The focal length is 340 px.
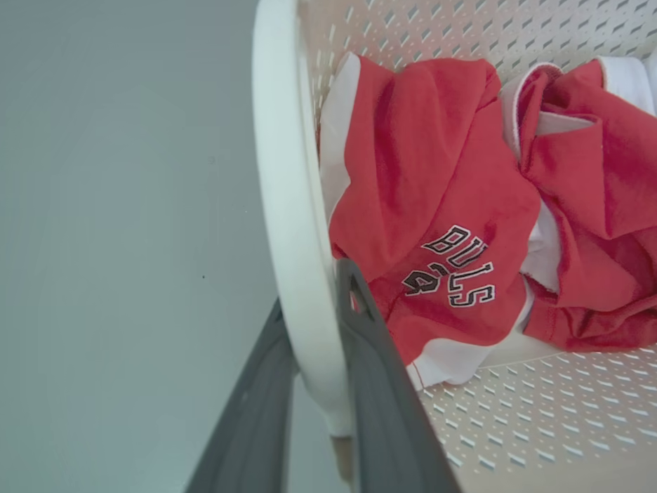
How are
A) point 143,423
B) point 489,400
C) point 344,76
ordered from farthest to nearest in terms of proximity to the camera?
point 143,423, point 489,400, point 344,76

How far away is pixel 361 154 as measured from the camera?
15.1 centimetres

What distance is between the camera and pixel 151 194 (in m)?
0.219

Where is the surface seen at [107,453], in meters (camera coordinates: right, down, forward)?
(-0.138, 0.129, 0.198)

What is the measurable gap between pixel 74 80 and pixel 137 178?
3.10 inches

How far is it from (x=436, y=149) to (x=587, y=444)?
14.2cm

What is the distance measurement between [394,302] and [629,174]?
135mm

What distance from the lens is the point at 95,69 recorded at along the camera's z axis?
22.1 cm

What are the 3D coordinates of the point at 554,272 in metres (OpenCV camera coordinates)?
(0.123, 0.014, 0.186)

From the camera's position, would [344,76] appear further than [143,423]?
No

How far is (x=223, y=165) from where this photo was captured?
229 mm

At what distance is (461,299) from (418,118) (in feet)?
0.302

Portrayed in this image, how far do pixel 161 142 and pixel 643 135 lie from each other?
0.271 m

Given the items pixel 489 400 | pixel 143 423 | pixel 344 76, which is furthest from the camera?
pixel 143 423

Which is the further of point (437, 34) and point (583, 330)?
point (583, 330)

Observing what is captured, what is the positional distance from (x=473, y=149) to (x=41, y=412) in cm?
29.2

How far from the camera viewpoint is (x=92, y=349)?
7.99 inches

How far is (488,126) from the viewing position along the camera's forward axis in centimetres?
17.8

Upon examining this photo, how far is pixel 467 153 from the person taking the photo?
17.0cm

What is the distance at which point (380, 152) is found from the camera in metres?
0.170

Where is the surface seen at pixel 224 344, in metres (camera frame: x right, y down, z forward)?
(-0.067, 0.064, 0.216)

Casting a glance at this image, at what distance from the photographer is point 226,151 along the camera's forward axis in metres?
0.230

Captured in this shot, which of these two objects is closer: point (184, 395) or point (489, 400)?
point (489, 400)
